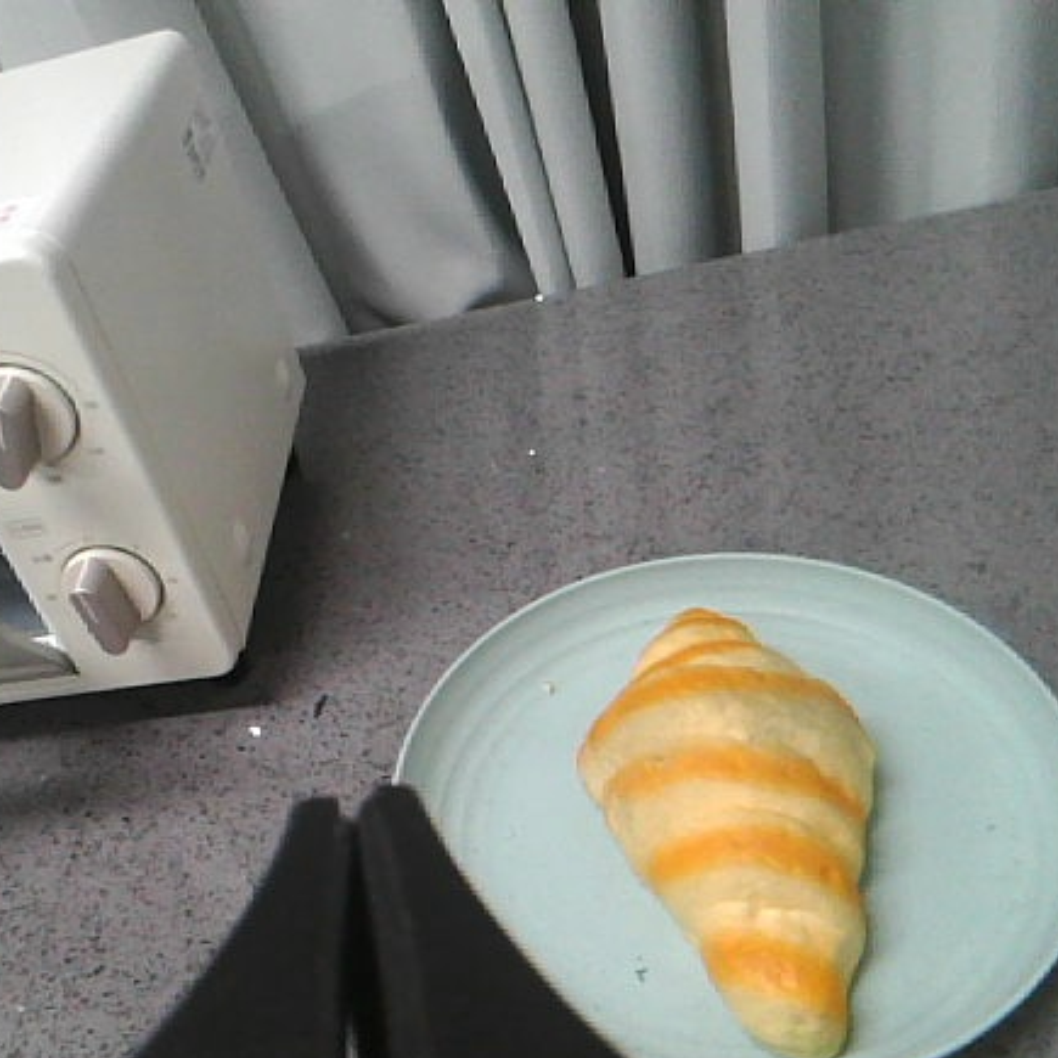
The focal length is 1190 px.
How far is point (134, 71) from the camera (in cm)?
47.3
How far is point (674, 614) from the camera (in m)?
0.442
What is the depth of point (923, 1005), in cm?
31.4
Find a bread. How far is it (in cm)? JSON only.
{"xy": [743, 815], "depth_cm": 33.0}
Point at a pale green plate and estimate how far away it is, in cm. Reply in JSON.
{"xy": [986, 730], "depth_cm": 36.9}
